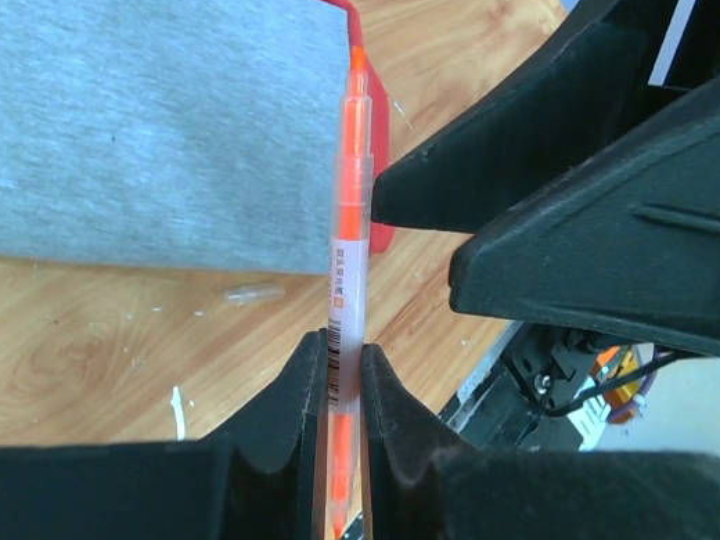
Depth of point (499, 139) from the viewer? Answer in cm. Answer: 14.4 cm
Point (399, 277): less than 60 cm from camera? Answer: yes
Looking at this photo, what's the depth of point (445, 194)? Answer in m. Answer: 0.146 m
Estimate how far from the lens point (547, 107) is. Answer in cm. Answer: 14.5 cm
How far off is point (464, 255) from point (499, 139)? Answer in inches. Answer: 2.4 in
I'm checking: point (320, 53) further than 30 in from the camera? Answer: no
